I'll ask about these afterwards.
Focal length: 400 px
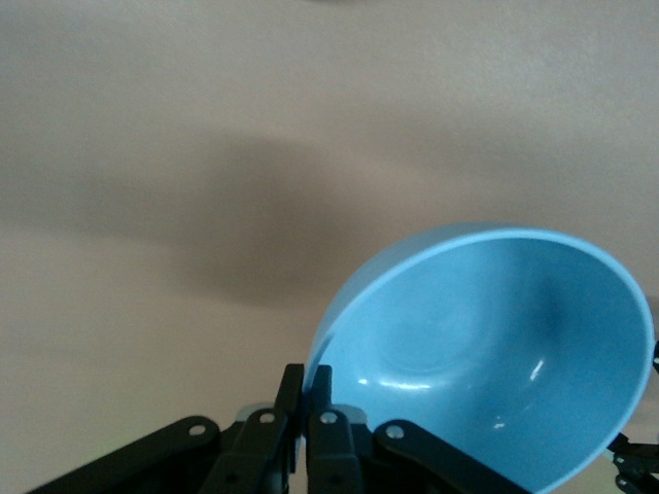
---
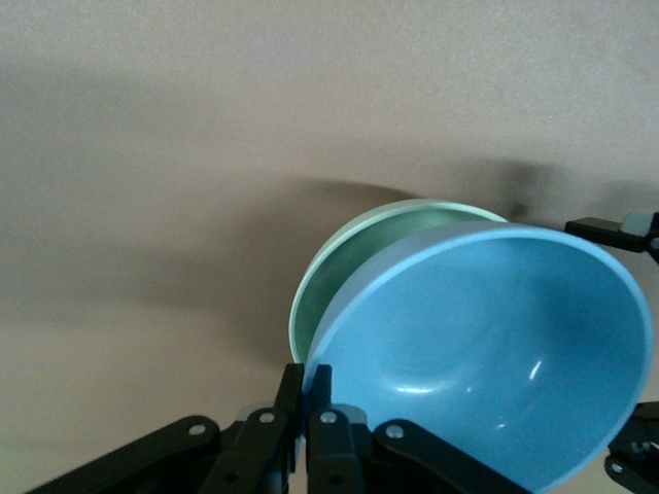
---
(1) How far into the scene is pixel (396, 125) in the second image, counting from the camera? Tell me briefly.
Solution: 21.4 cm.
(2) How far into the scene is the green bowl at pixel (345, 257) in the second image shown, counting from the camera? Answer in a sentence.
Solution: It's roughly 20.8 cm from the lens.
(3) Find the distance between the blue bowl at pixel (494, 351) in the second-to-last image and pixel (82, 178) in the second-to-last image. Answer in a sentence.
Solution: It's about 29.5 cm.
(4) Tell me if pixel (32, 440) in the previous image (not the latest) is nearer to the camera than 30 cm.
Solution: No
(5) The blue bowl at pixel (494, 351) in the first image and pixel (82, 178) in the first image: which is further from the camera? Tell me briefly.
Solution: pixel (82, 178) in the first image
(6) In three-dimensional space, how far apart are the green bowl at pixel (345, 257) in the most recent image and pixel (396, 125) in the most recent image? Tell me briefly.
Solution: approx 7.6 cm
